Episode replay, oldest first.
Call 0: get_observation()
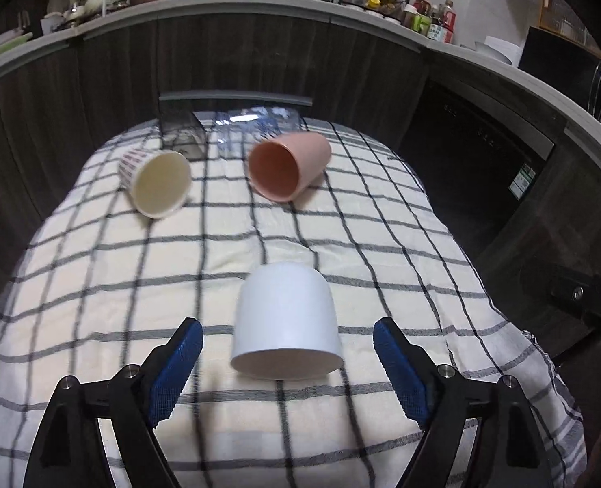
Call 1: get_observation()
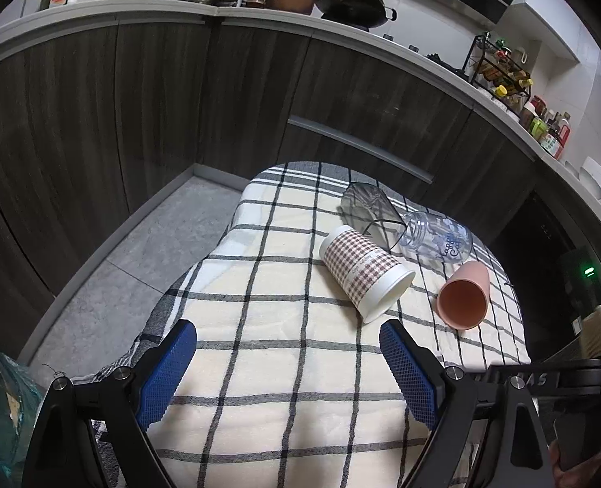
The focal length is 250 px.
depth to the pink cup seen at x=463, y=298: 0.286 m
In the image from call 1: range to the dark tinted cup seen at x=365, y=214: 0.332 m
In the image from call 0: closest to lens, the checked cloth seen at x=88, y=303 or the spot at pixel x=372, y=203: The checked cloth seen at x=88, y=303
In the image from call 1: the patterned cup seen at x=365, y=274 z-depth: 0.231 m
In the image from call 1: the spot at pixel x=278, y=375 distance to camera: 0.190 m
